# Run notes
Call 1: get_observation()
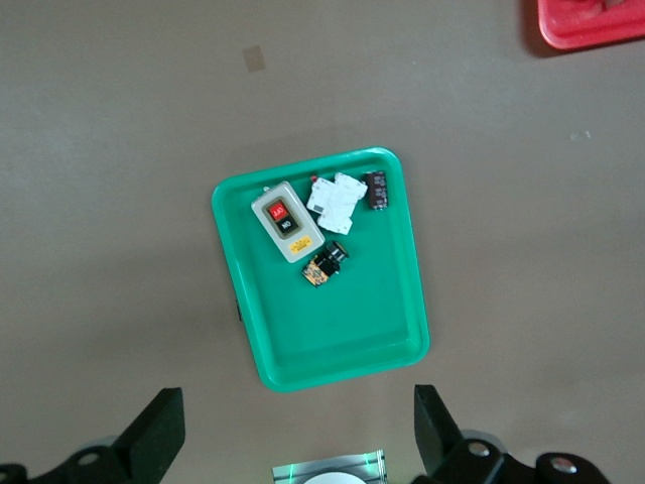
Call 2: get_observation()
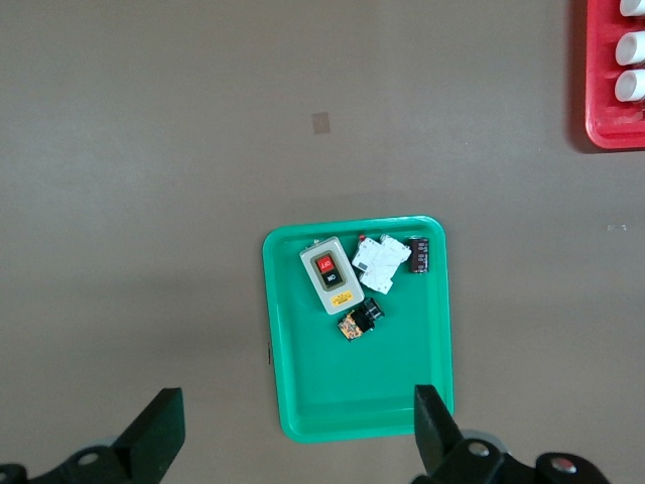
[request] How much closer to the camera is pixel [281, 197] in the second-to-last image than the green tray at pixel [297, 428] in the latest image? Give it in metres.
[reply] 0.085
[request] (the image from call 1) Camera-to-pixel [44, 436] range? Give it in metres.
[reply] 0.620
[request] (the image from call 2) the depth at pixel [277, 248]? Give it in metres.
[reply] 0.567
